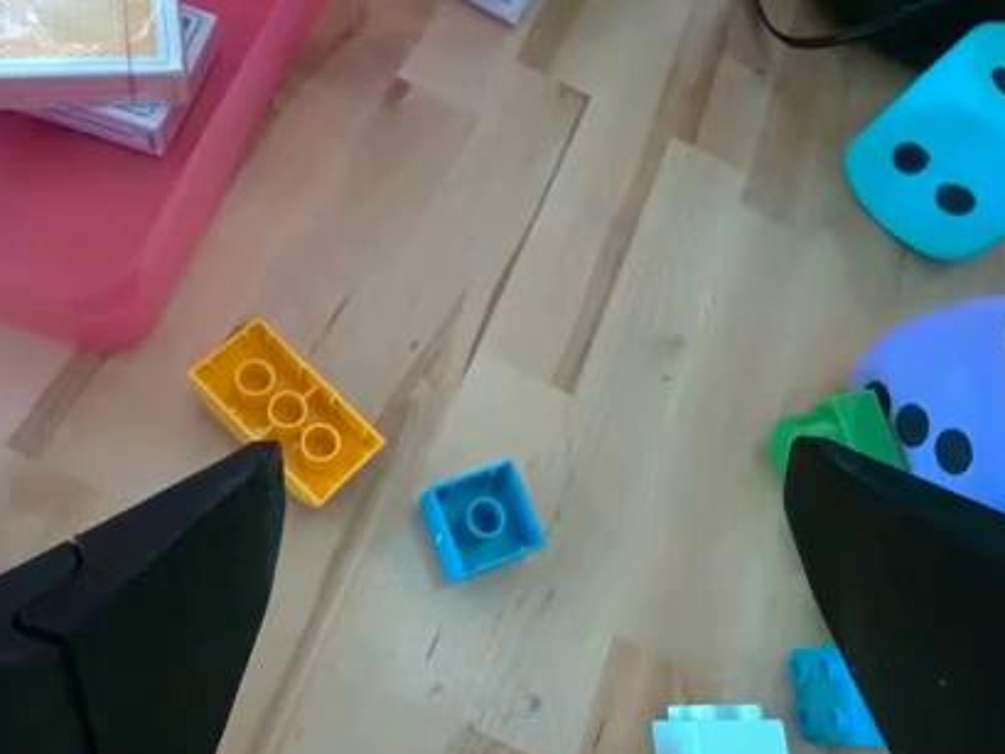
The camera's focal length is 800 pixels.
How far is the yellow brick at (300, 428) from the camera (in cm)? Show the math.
Physical span ≈ 6.5 cm
Opposite edges: (219, 347), (351, 479)
Span in pixels = √((351 − 219)² + (479 − 347)²) = 187 px
Depth = focal length × physical span / span in pixels = 800 × 6.5 / 187 = 27.8 cm
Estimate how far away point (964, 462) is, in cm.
28.2
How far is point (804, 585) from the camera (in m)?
0.311
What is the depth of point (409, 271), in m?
0.330
